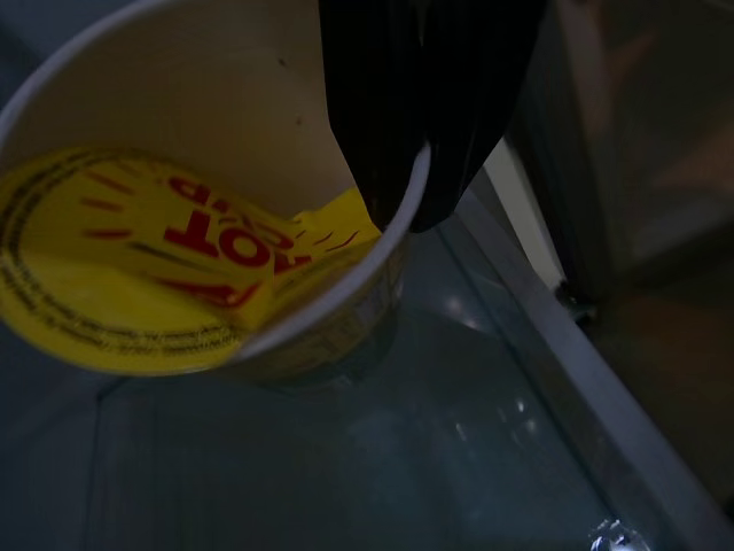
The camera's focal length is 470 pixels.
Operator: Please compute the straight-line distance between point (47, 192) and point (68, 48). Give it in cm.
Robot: 2.9
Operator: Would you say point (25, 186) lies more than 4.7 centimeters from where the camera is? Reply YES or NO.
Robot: YES.
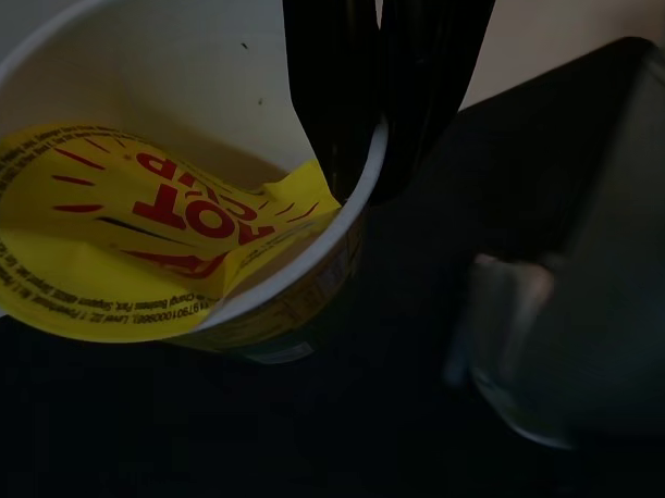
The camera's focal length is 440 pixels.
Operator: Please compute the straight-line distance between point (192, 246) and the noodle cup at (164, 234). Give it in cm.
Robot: 0.7
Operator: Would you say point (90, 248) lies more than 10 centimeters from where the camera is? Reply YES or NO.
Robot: NO.
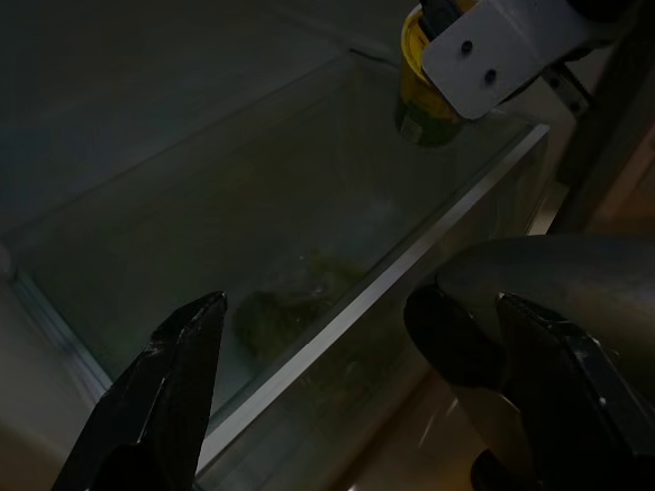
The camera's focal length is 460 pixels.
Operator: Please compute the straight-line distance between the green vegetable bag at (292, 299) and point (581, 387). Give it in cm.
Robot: 41.6
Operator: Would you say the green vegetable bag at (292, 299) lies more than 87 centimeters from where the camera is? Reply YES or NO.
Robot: NO.
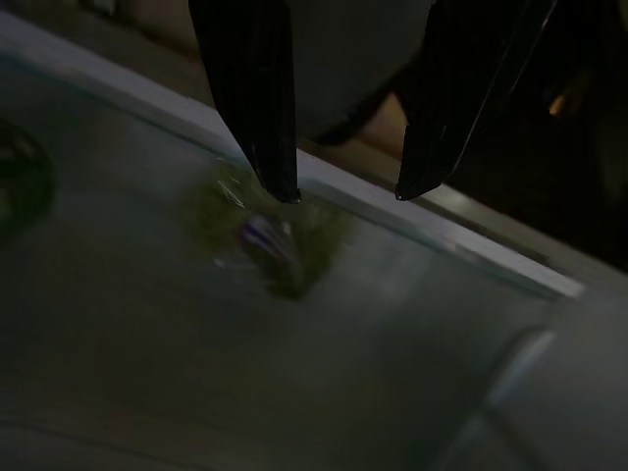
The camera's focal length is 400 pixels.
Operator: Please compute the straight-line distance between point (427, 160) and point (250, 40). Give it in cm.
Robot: 4.6
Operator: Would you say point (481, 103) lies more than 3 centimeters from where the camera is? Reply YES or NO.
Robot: YES.
